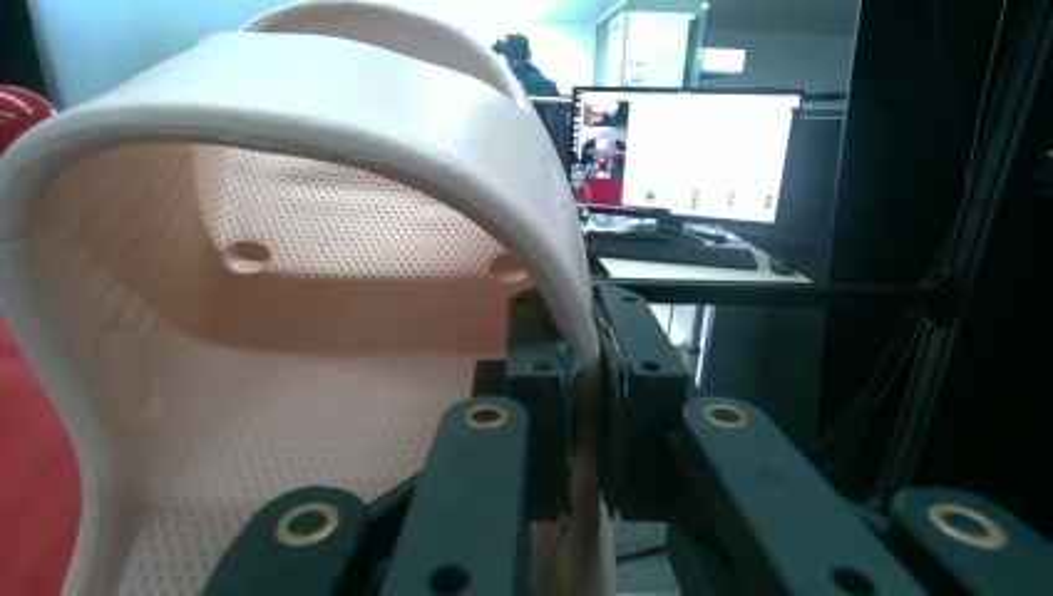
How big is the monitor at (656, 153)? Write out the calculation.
True size ≈ 58.2 cm
Edges: (571, 152), (784, 156)
Size in pixels = sqrt((784 - 571)^2 + (156 - 152)^2) = 213 px
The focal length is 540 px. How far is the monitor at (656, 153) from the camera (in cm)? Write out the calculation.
Distance from the camera = focal length * true size / size in pixels = 540 * 58.2 / 213 = 147.5 cm
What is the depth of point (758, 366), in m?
1.652
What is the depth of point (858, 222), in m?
1.144
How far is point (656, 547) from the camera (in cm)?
144.2
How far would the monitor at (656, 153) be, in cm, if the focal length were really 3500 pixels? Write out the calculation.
Distance from the camera = focal length * true size / size in pixels = 3500 * 58.2 / 213 = 956.3 cm
